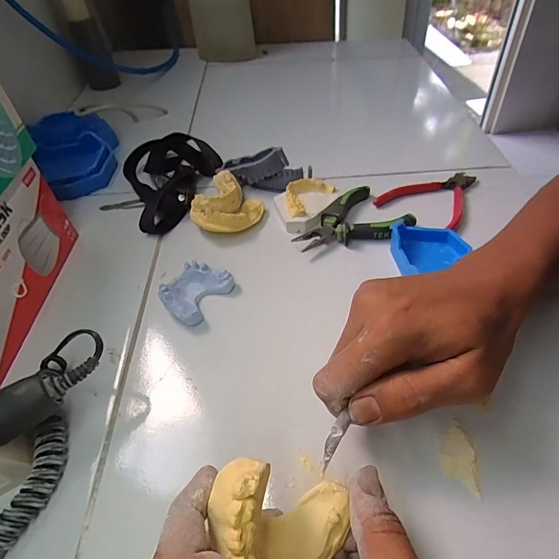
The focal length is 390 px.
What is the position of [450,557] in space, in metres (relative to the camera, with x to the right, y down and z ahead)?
(0.092, 0.150, 0.191)

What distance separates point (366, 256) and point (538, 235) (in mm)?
143

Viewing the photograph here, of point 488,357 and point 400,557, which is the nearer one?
point 400,557

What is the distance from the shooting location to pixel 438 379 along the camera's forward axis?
193mm

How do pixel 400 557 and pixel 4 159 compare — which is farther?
pixel 4 159

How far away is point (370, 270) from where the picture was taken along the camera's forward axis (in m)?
0.354

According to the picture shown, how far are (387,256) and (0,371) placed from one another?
322mm

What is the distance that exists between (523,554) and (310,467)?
12.4cm

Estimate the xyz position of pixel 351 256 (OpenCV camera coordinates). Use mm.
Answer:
(69, -20, 362)

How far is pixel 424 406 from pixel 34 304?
30.5 centimetres

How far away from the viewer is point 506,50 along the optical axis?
2075 mm

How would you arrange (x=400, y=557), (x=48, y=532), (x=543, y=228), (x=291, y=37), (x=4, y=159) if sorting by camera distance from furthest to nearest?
(x=291, y=37), (x=4, y=159), (x=543, y=228), (x=48, y=532), (x=400, y=557)

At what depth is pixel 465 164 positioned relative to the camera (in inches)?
89.52

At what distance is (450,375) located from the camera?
0.193 m

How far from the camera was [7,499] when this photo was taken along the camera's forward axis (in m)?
0.240

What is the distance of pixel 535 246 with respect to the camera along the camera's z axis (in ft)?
0.819

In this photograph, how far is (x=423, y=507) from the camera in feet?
0.685

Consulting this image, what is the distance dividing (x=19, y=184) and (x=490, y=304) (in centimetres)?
35.8

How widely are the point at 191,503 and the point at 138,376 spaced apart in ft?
0.477

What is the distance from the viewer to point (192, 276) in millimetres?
343

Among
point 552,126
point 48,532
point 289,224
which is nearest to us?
point 48,532

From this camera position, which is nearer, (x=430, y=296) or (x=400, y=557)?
(x=400, y=557)

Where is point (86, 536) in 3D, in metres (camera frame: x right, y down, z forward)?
(-0.108, 0.146, 0.222)
